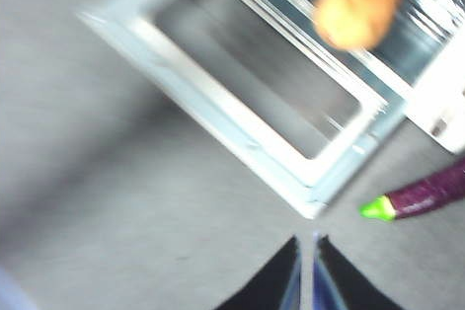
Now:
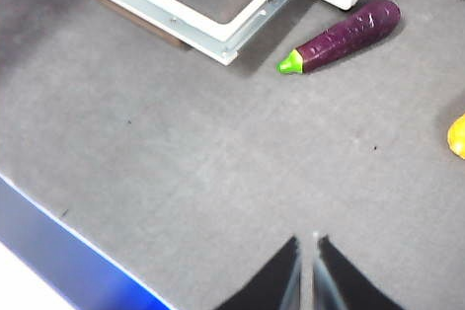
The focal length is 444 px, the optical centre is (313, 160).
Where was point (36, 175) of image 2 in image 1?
out of view
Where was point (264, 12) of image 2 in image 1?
[359, 149]
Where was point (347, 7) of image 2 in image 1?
[453, 150]
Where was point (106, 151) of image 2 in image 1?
[153, 297]
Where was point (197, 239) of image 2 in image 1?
out of view
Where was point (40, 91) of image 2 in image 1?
[82, 201]
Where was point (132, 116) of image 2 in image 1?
[187, 251]
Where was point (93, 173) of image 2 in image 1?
out of view
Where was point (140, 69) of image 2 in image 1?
[201, 186]
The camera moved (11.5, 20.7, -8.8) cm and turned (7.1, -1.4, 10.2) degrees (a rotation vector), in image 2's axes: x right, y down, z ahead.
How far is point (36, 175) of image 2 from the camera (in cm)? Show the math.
Same point in image 1: out of view, so can't triangulate
Depth by eye ≈ 46.3 cm
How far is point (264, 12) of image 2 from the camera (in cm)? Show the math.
Same point in image 1: (359, 149)
Lens distortion: small
With the camera's turn undone = (359, 149) rotated by (-7.1, 1.4, -10.2) degrees = (372, 195)
Shift in y = 195 − 12 = 183 px
Pixels from centre = 195 − 160 = 35 px
Depth = (focal length × move down − pixels from centre × move ahead) ÷ shift = (444 × 20.7 − 35 × (-8.8)) ÷ 183 = (9190.8 − (-308)) ÷ 183 = 9498.8 ÷ 183 = 51.9 cm
